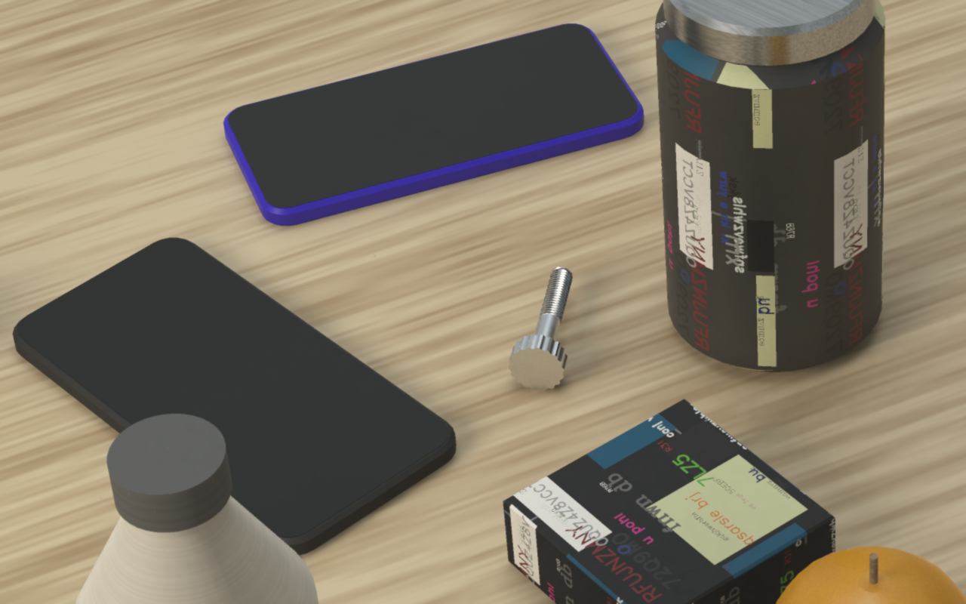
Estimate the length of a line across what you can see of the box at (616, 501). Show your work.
True span ≈ 9.7 cm
Endpoints: (502, 501), (814, 501)
Span in the image = 814 - 502 = 312 px
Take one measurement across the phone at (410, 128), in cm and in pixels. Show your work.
True span ≈ 14.8 cm
Endpoints: (242, 172), (621, 75)
Span in the image = sqrt((621 - 242)^2 + (172 - 75)^2) = 391 px
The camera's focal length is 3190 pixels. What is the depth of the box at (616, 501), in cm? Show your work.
Distance = focal length * true span / span in the image = 3190 * 9.7 / 312 = 99.2 cm
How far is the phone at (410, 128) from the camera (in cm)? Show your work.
Distance = focal length * true span / span in the image = 3190 * 14.8 / 391 = 120.7 cm
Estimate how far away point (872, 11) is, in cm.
100.7
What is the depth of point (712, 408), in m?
1.067
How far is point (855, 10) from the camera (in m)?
0.995
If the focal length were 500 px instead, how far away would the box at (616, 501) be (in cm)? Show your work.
Distance = focal length * true span / span in the image = 500 * 9.7 / 312 = 15.5 cm
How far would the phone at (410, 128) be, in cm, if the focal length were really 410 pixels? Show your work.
Distance = focal length * true span / span in the image = 410 * 14.8 / 391 = 15.5 cm
